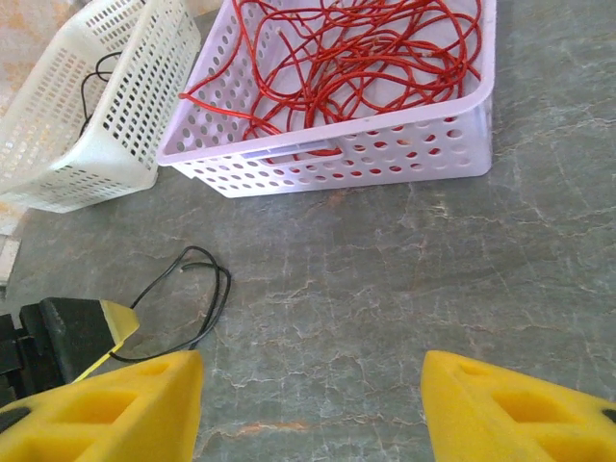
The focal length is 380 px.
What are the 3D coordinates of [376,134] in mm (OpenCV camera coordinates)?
(39, -56, 224)

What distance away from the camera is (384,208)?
279mm

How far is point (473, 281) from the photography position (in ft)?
0.74

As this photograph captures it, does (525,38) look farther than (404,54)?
No

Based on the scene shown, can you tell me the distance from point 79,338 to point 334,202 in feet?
0.68

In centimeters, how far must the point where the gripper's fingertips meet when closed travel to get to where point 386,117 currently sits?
15.2

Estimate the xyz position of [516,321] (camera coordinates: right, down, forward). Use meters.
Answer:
(0.112, 0.052, 0.205)

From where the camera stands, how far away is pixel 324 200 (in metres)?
0.31

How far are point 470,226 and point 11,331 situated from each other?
1.005 ft

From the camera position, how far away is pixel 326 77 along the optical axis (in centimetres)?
36.5

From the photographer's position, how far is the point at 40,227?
1.806ft

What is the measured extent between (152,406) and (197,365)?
0.02m

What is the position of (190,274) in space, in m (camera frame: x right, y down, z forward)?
(-0.113, 0.044, 0.349)

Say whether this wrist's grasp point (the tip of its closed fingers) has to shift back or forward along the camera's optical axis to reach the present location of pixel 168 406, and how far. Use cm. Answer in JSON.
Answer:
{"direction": "back", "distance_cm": 2.0}

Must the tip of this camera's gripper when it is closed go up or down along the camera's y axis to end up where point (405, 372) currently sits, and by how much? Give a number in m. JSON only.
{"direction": "down", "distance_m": 0.050}

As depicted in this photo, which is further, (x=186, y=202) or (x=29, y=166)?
(x=29, y=166)

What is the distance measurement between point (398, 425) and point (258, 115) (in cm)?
31.4

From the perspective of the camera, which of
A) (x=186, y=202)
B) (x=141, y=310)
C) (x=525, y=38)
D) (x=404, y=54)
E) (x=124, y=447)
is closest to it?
(x=124, y=447)

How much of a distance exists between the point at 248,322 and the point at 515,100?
25.6cm

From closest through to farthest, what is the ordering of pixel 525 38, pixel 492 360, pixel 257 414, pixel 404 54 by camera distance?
pixel 492 360, pixel 257 414, pixel 525 38, pixel 404 54

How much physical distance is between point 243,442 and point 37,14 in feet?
2.54

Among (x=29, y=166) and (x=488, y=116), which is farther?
(x=29, y=166)

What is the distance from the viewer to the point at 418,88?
30.1 cm

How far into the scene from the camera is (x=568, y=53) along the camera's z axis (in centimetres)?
26.3

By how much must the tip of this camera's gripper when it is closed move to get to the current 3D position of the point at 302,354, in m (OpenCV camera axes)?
(-0.007, 0.052, 0.165)

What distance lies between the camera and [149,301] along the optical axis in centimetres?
35.9

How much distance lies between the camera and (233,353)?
0.29 meters
